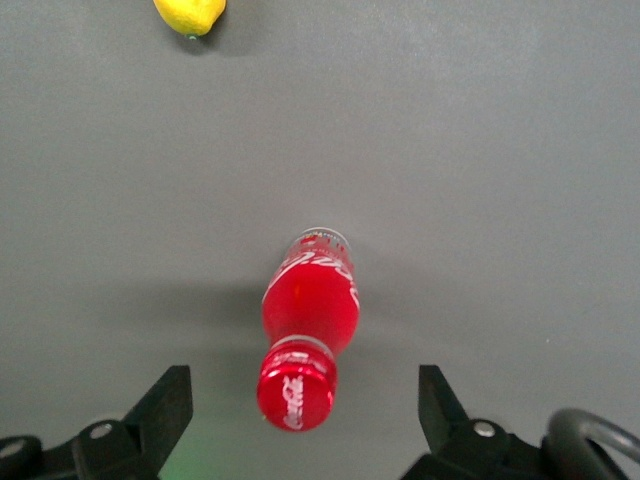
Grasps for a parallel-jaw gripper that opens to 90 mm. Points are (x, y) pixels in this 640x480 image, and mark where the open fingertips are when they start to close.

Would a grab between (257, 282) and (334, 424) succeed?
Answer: Yes

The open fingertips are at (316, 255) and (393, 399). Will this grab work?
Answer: No

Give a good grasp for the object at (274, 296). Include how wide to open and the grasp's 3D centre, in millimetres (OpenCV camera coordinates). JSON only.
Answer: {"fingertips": [[240, 332], [361, 342]], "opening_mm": 52, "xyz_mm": [-10, 41, 163]}

